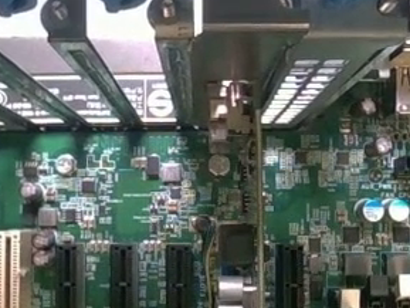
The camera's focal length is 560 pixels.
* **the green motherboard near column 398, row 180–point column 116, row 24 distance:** 142 millimetres
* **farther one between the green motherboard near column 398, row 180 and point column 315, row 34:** the green motherboard near column 398, row 180
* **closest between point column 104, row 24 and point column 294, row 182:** point column 104, row 24
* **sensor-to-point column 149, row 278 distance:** 209 millimetres
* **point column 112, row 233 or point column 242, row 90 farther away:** point column 112, row 233
